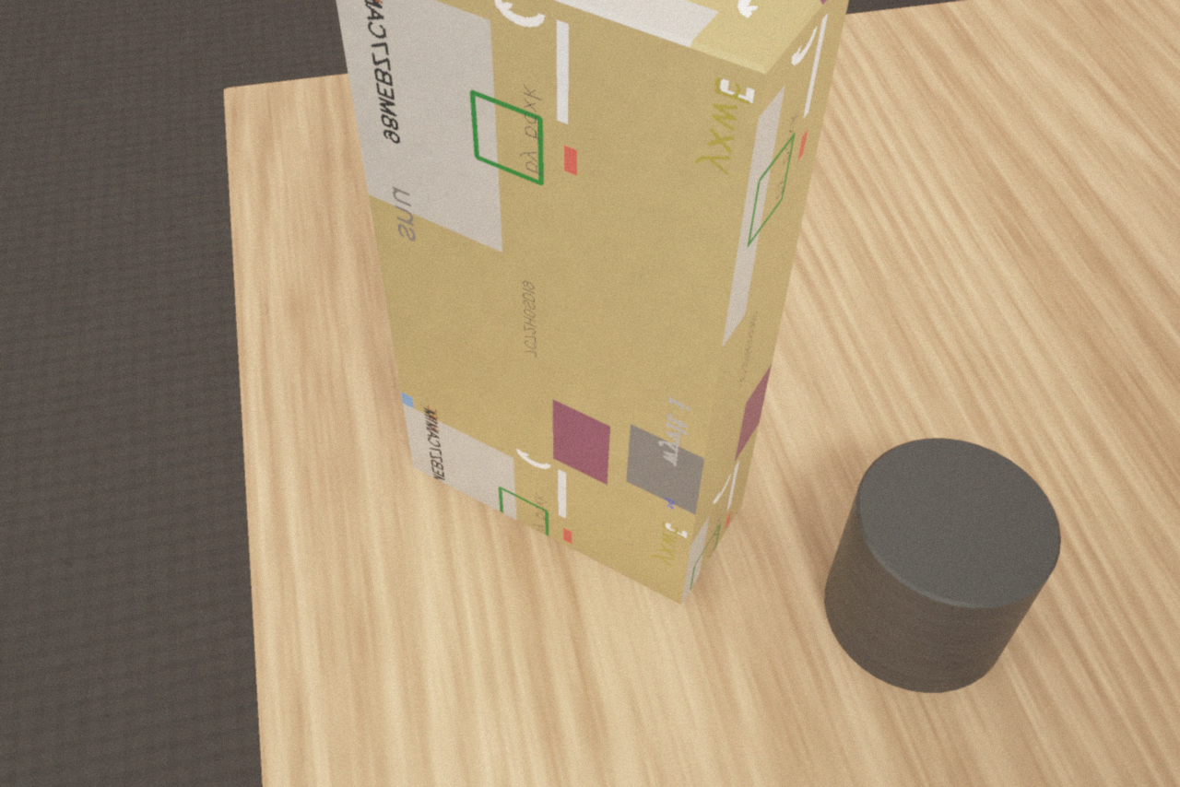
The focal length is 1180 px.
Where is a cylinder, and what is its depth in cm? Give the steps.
Position in the image: (938, 563)
Edge pixels: (866, 670), (1000, 454)
Span in pixels = √((1000 - 866)² + (670 - 454)²) = 254 px
Actual span ≈ 6.3 cm
Distance = focal length × actual span / span in pixels = 1180 × 6.3 / 254 = 29.3 cm
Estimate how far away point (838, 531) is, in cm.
32.7
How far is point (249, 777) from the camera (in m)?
1.042
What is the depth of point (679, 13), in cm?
19.1
